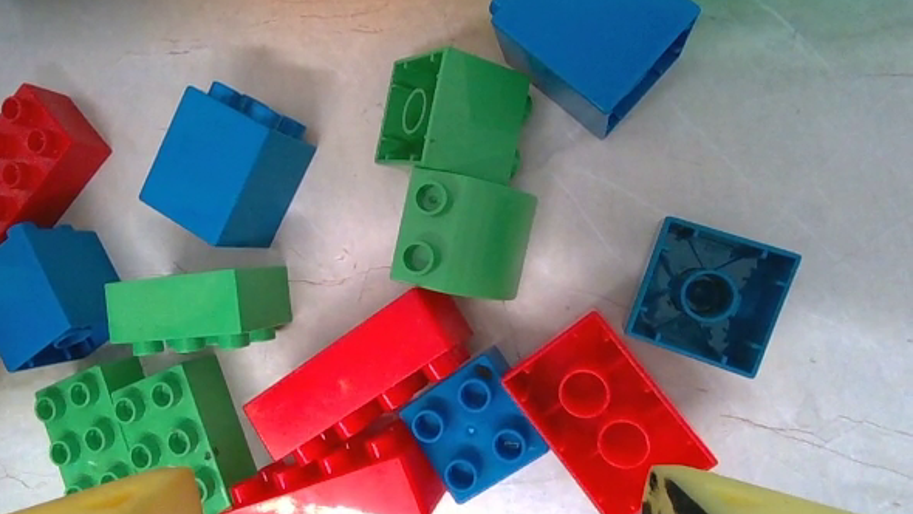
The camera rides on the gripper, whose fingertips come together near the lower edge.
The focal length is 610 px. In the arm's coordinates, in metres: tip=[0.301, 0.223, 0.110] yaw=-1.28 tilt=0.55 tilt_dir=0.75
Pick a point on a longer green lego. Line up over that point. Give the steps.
Longer green lego: at (229, 310)
Spot straight below the gripper: (493, 403)
Offset right in the image ≈ -0.075 m
Offset up in the image ≈ 0.026 m
Image right, in the arm's axes = (cos(yaw), sin(yaw)) = (cos(-1.28), sin(-1.28)) = (0.287, -0.958)
Image up, in the arm's axes = (-sin(yaw), cos(yaw)) = (0.958, 0.287)
Move = offset right * image right + offset up * image up = -0.075 * (0.287, -0.958) + 0.026 * (0.958, 0.287) = (0.003, 0.079) m
Goal = tip + move = (0.301, 0.223) + (0.003, 0.079) = (0.304, 0.302) m
Distance to move = sqrt(0.003^2 + 0.079^2) = 0.079 m
Already lined up (within 0.02 m)? 0.079 >= 0.02, so no
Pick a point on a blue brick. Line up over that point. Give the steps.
Blue brick: at (715, 287)
Spot straight below the gripper: (493, 403)
Offset right in the image ≈ 0.057 m
Offset up in the image ≈ 0.031 m
Image right, in the arm's axes = (cos(yaw), sin(yaw)) = (cos(-1.28), sin(-1.28)) = (0.287, -0.958)
Image up, in the arm's axes = (-sin(yaw), cos(yaw)) = (0.958, 0.287)
Move = offset right * image right + offset up * image up = 0.057 * (0.287, -0.958) + 0.031 * (0.958, 0.287) = (0.046, -0.046) m
Goal = tip + move = (0.301, 0.223) + (0.046, -0.046) = (0.347, 0.177) m
Distance to move = sqrt(0.046^2 + (-0.046)^2) = 0.065 m
Already lined up (within 0.02 m)? 0.065 >= 0.02, so no
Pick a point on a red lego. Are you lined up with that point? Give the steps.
Red lego: at (598, 407)
Spot straight below the gripper: (493, 403)
Offset right in the image ≈ 0.027 m
Offset up in the image ≈ 0.000 m
Image right, in the arm's axes = (cos(yaw), sin(yaw)) = (cos(-1.28), sin(-1.28)) = (0.287, -0.958)
Image up, in the arm's axes = (-sin(yaw), cos(yaw)) = (0.958, 0.287)
Move = offset right * image right + offset up * image up = 0.027 * (0.287, -0.958) + 0.000 * (0.958, 0.287) = (0.008, -0.026) m
Goal = tip + move = (0.301, 0.223) + (0.008, -0.026) = (0.309, 0.197) m
Distance to move = sqrt(0.008^2 + (-0.026)^2) = 0.027 m
Lined up (within 0.02 m)? 0.027 >= 0.02, so no
